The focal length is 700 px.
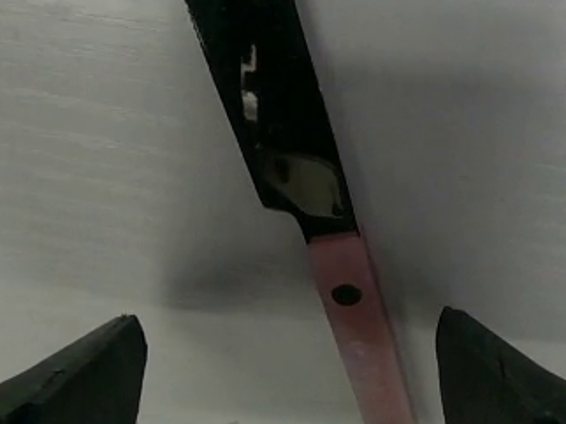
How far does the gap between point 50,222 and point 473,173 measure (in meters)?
0.087

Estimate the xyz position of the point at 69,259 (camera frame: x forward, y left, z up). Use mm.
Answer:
(154, 47, -10)

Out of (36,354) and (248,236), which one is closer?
(248,236)

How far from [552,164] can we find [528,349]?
1.88 inches

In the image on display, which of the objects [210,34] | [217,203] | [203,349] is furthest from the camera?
[203,349]

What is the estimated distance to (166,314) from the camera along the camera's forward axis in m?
0.160

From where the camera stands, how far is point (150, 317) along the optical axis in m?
0.161

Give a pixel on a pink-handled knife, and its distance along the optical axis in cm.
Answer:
(250, 39), 11.3 cm

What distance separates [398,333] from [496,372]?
0.169 feet

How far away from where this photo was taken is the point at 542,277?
0.461 ft

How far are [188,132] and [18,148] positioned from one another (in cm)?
3.5

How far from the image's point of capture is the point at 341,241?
13.5 centimetres

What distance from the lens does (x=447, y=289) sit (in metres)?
0.145

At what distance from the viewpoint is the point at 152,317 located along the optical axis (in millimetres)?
161

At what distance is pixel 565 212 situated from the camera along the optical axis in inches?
5.15

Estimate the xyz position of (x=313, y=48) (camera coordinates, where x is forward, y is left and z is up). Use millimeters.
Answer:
(119, -5, 28)

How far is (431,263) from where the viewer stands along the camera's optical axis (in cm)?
14.2

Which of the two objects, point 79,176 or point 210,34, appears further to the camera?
point 79,176
